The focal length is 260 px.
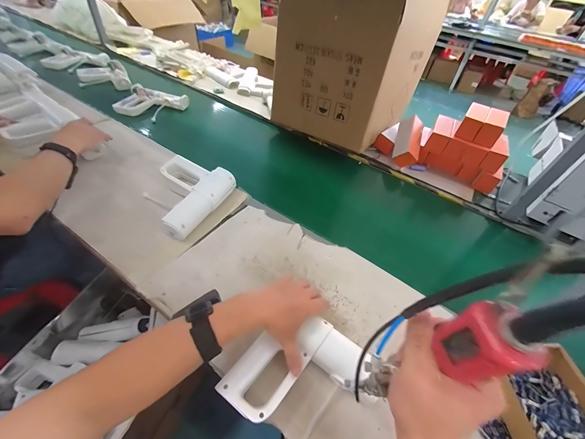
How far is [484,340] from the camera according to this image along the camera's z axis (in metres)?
0.161

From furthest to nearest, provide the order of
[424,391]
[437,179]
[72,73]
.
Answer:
1. [72,73]
2. [437,179]
3. [424,391]

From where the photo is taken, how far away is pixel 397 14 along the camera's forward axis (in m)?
0.634

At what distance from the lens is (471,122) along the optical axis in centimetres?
80.1

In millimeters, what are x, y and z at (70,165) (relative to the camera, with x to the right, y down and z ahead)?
(-516, -125, 607)

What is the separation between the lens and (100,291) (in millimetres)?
958

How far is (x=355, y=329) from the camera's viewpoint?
49.6 centimetres

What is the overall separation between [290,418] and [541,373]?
1.403ft

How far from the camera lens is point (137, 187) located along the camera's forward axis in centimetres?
71.4

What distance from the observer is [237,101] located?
1.229 meters

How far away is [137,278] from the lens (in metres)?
0.541

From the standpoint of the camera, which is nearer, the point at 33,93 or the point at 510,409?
the point at 510,409

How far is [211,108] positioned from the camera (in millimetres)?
1485

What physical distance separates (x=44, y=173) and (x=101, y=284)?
1.854ft

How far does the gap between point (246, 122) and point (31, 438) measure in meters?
1.278

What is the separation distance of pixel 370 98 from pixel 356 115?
0.204 feet

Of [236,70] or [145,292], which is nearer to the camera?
[145,292]

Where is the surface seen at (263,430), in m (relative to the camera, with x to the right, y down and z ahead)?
(-0.111, 0.814, 1.004)

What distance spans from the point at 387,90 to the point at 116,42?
1653 mm

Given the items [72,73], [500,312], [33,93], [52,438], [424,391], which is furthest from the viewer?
[72,73]

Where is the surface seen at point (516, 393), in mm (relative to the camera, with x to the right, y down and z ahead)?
(359, 278, 417)

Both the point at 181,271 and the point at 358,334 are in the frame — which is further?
the point at 181,271

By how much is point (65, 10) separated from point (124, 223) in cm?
236.6
